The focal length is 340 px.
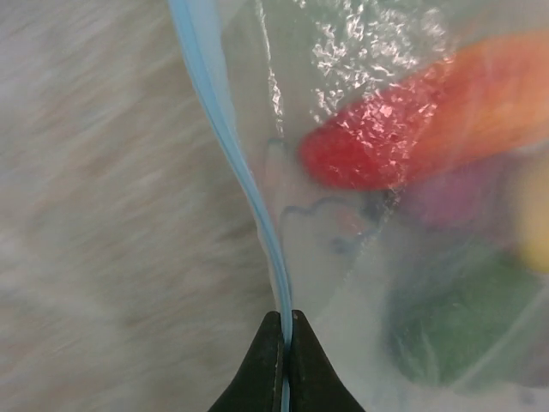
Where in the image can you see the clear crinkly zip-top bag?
[343,249]

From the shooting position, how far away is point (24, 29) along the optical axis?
12.8cm

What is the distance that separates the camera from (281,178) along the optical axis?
0.169m

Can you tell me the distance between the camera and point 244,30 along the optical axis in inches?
6.68

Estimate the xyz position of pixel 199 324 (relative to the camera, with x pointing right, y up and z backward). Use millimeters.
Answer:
(-36, -54, -155)

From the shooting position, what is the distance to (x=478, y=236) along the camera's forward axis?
0.590ft

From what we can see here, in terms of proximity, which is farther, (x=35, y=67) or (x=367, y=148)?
(x=367, y=148)

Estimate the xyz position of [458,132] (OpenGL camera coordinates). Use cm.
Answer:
(9.3, 3.8, -17.1)

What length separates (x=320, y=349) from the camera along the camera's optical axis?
7.0 centimetres

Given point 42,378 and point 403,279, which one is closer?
point 42,378

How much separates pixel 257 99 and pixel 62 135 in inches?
3.43

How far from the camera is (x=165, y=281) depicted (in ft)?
0.487

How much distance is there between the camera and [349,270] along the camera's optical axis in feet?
0.577

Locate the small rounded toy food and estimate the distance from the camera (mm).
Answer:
[403,129], 168 mm

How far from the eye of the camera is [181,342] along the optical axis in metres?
0.150

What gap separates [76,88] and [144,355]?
114 mm

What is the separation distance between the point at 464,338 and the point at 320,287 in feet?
0.301

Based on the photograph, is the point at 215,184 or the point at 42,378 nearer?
the point at 42,378

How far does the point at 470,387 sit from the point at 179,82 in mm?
231
